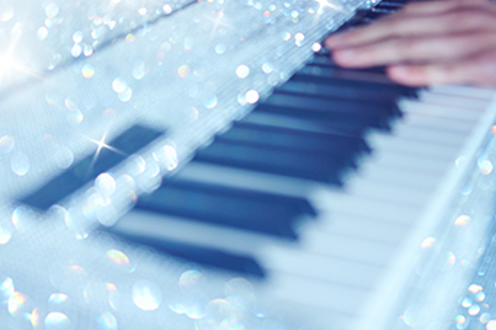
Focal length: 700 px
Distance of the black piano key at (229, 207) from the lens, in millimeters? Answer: 346 millimeters
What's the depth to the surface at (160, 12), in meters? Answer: 0.475 meters
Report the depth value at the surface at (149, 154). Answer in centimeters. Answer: 37.3 centimeters
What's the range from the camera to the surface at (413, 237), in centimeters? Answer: 34.1 centimeters
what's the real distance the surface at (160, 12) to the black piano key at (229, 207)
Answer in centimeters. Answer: 17.9 centimeters
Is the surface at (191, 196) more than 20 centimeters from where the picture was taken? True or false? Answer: true
